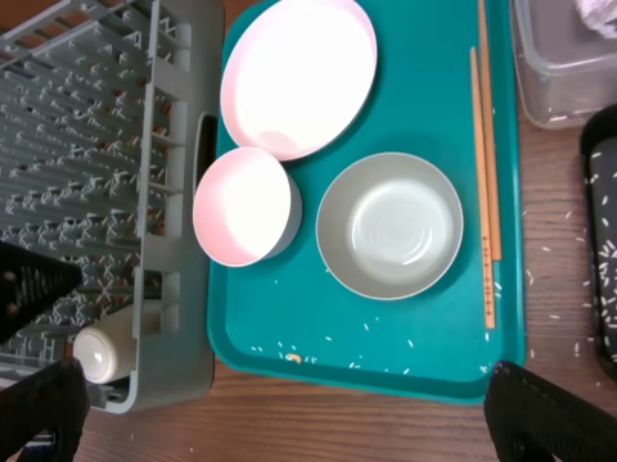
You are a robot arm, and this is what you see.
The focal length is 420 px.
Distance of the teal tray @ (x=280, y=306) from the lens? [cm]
42.8 cm
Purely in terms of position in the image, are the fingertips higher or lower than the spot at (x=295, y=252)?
Lower
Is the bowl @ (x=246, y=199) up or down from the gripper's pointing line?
Down
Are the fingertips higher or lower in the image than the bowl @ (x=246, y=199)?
Lower
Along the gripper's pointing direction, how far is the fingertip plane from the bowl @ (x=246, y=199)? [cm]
35.3 cm
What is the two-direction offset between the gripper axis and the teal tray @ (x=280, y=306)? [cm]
Left 0.5 cm and down 17.8 cm
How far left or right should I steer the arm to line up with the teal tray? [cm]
Left 0.5 cm
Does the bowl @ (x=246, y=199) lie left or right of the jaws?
Left
